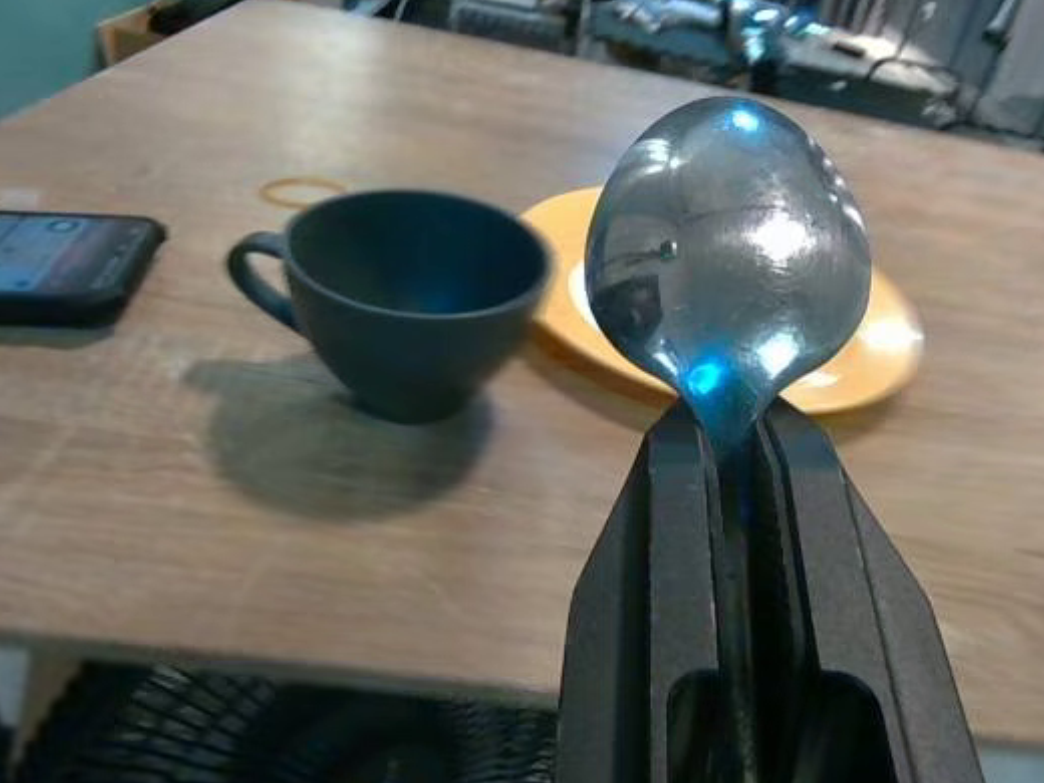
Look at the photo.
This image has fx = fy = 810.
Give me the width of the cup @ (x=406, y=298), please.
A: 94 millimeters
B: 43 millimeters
A: 94 millimeters
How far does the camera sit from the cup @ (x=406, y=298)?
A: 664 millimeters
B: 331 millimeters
B: 331 millimeters
